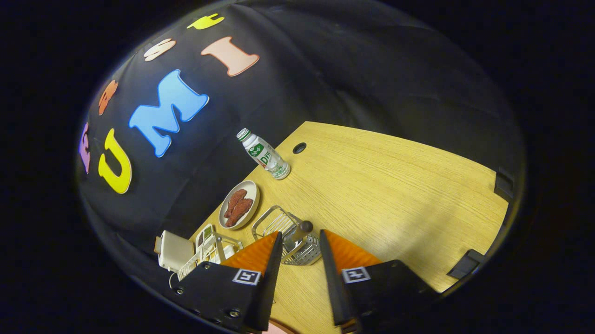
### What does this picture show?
A fisheye view past a gripper's black and orange jaws shows a light wooden table with a white and green bottle, a bowl of reddish-brown items and a small wire basket, with colourful letters on a dark curtain behind.

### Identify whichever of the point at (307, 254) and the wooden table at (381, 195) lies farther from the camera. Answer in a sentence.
The wooden table lies farther out.

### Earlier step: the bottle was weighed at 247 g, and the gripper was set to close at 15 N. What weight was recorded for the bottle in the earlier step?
The bottle was recorded at 247 g.

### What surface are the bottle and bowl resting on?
A light wooden table

